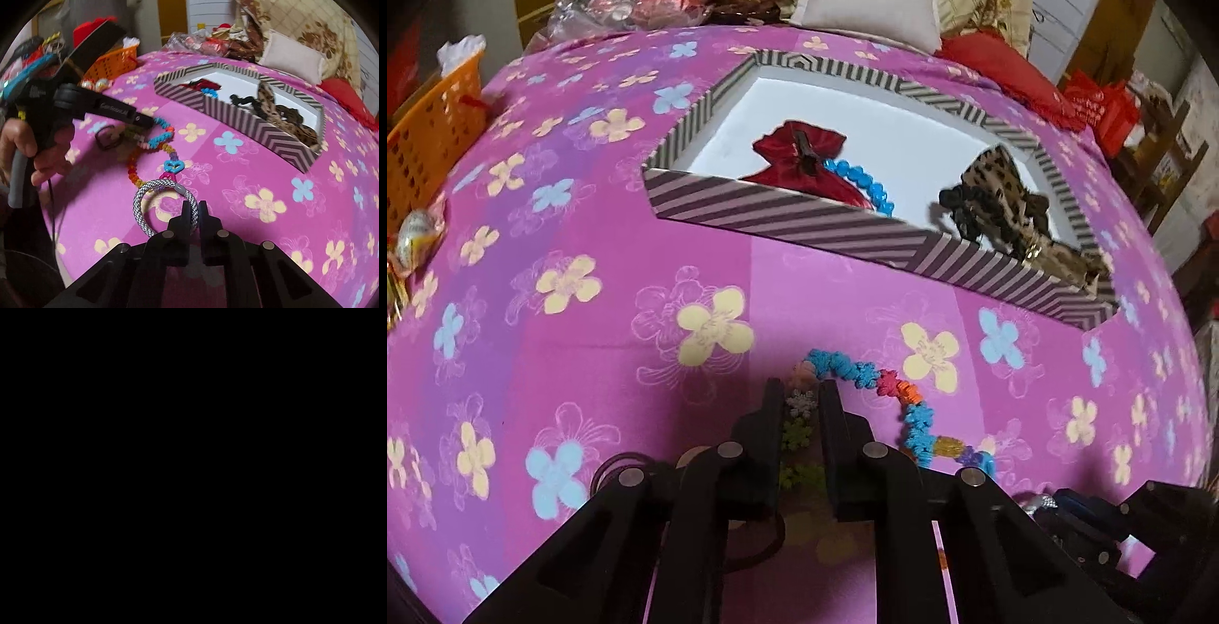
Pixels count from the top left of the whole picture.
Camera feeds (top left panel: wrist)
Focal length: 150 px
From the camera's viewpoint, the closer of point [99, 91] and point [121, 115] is point [121, 115].
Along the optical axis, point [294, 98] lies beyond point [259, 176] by 107 mm.
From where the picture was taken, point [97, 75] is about 378 mm away.
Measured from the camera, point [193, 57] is 572 mm away.
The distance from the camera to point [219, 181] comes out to 150 mm.
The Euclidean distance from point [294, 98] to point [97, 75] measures 638 mm.
